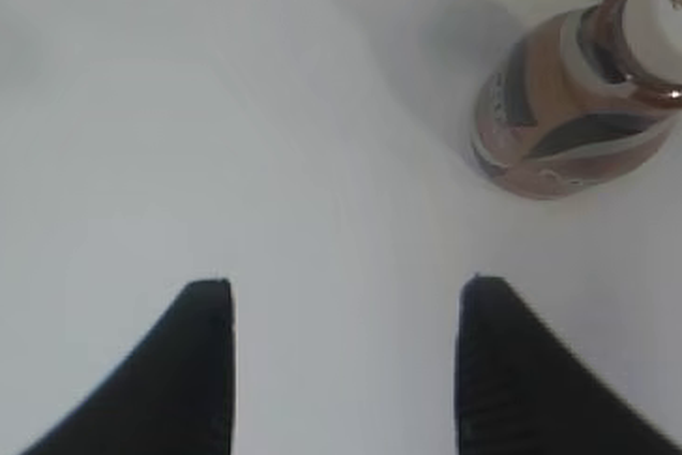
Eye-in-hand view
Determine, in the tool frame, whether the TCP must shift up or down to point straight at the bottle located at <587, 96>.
down
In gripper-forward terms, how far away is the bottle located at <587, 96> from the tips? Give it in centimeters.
14.8 cm
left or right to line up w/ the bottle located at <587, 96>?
right
